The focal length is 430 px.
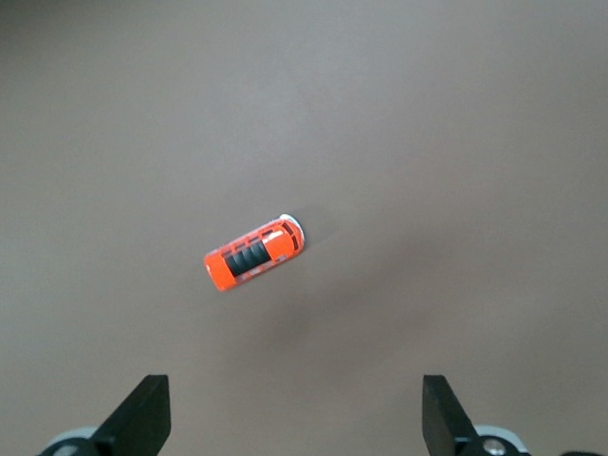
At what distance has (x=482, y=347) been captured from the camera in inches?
22.71

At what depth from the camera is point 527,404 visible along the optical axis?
1.926ft

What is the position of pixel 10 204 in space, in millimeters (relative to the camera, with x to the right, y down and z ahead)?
(-375, -30, 564)

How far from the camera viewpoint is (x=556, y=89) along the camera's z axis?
0.525 m

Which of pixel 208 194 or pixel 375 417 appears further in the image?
pixel 375 417

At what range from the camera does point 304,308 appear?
576mm

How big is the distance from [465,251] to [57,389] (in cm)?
58.2

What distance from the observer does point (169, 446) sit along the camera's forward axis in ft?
1.998

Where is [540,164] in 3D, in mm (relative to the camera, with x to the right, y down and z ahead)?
(307, -82, 539)

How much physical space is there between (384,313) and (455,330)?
0.100 metres

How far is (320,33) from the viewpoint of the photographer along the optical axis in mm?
523

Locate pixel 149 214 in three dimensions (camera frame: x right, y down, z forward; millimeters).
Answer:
(-199, -17, 562)

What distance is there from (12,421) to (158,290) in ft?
0.905

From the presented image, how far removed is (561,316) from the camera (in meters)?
0.568

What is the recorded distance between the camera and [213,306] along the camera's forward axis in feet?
1.898

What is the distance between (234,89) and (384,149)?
0.202 meters

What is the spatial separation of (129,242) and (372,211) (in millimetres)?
318

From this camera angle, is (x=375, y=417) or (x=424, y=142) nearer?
(x=424, y=142)

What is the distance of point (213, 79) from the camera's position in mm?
535

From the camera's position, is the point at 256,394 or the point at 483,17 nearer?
the point at 483,17

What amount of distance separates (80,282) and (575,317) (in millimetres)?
665
